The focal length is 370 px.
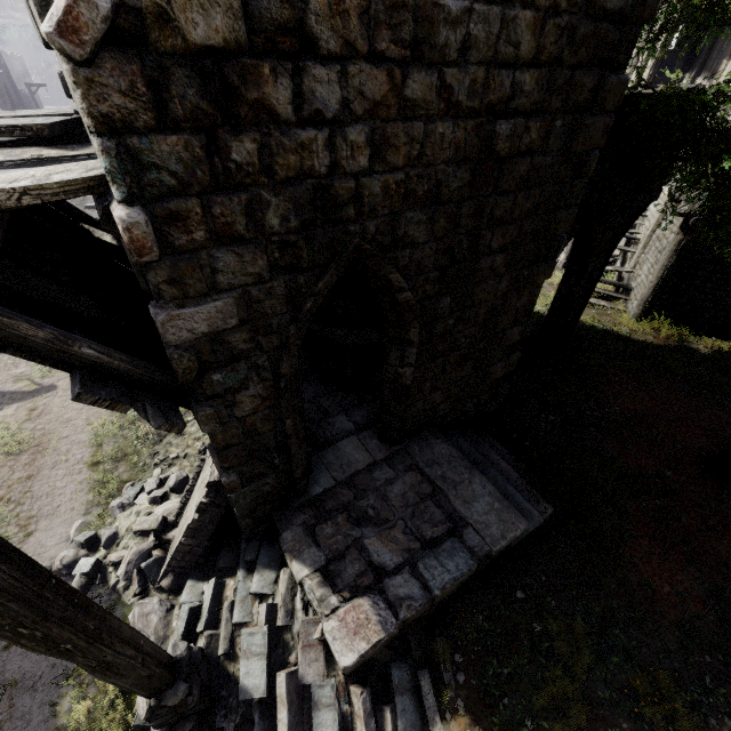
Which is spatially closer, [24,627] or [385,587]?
[24,627]

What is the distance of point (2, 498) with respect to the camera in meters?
7.22

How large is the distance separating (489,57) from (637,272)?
14.3 meters

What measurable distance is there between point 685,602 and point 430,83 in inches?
324

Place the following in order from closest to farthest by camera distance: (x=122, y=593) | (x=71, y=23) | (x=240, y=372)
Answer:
1. (x=71, y=23)
2. (x=240, y=372)
3. (x=122, y=593)

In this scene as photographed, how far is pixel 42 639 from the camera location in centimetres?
250

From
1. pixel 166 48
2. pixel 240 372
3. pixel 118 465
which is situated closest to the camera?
pixel 166 48

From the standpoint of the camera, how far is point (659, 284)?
484 inches

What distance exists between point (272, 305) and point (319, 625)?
14.4 feet

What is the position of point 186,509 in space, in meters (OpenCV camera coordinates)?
(-3.15, 2.55, 6.44)

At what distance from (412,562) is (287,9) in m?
6.19

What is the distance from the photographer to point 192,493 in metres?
6.69

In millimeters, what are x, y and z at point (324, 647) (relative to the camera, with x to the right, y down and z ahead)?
(-544, 3779, 4906)

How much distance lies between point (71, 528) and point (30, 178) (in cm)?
660

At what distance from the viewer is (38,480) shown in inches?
297

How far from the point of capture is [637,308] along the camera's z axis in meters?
13.1

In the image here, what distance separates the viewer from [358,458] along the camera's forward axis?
662cm

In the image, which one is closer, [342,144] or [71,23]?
[71,23]

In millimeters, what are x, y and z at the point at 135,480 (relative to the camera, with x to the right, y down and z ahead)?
(-4841, 2414, 7688)

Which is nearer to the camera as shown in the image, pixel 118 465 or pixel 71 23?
pixel 71 23

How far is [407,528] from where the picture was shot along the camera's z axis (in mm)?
5785

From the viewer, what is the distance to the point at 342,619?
4.80 meters

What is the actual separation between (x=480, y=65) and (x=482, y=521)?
5.92 m
